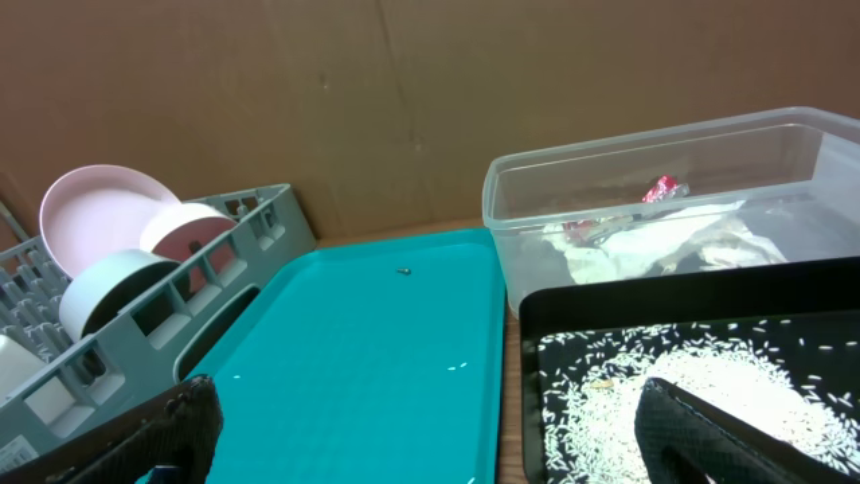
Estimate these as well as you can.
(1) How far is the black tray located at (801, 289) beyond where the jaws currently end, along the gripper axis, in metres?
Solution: Around 0.208 metres
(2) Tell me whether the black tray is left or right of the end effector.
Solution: Right
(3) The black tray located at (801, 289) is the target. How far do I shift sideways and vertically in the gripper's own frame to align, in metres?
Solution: 0.278 metres to the right, 0.096 metres down
